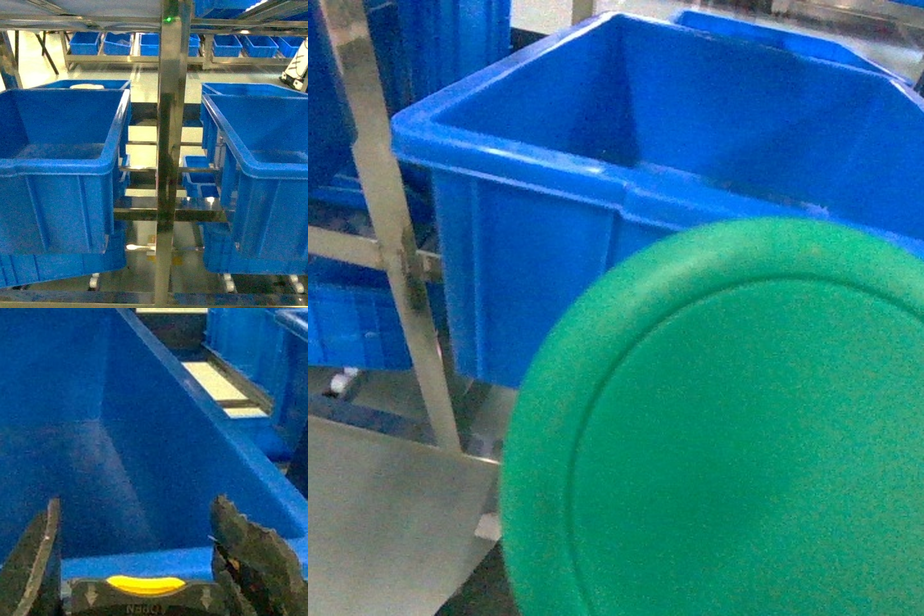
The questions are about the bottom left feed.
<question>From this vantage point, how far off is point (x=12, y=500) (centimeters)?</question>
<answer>58.9 centimeters</answer>
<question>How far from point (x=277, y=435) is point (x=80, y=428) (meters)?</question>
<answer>0.291 meters</answer>
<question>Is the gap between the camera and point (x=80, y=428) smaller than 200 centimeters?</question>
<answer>yes</answer>
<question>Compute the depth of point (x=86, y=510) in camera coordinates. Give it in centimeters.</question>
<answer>59.0 centimeters</answer>
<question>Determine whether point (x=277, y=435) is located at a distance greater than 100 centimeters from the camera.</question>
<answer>no</answer>
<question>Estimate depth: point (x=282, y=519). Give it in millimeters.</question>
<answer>325 millimeters</answer>
